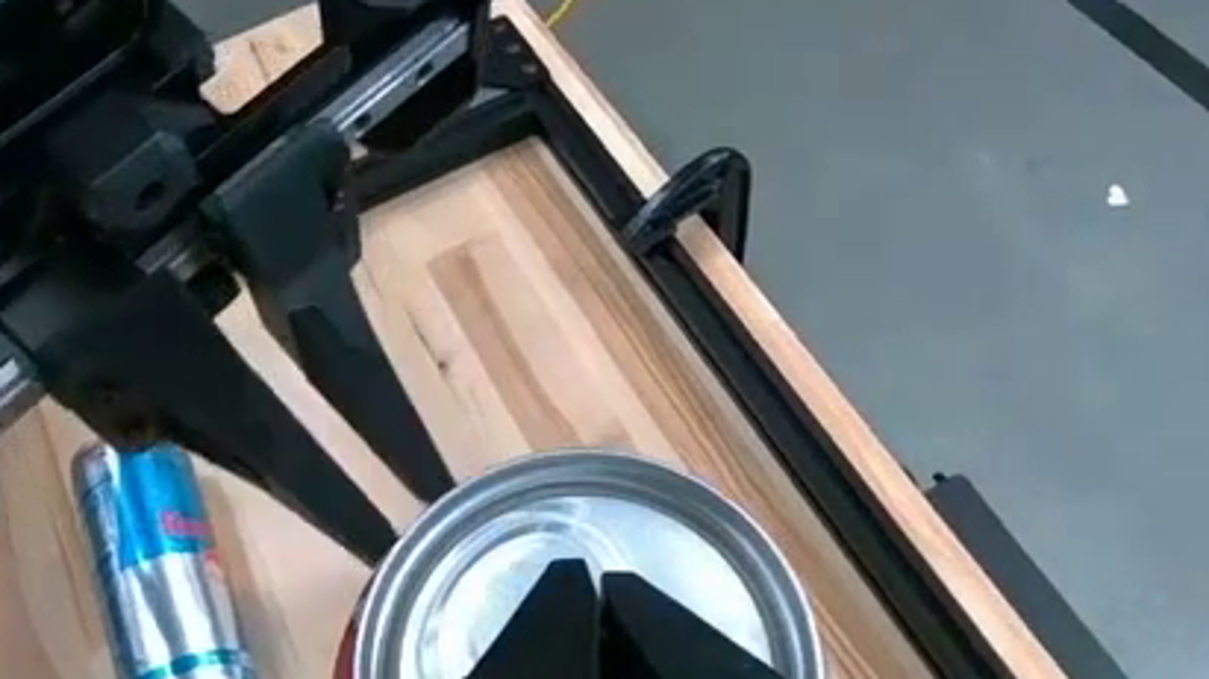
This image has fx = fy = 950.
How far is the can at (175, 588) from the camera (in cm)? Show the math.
True span ~ 4.7 cm
Edge pixels: (105, 607), (221, 576)
Span in the image = sqrt((221 - 105)**2 + (607 - 576)**2) = 120 px
Depth = focal length * true span / span in the image = 950 * 4.7 / 120 = 37.2 cm
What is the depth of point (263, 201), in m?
0.182
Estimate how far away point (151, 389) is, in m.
0.178
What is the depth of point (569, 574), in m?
0.101
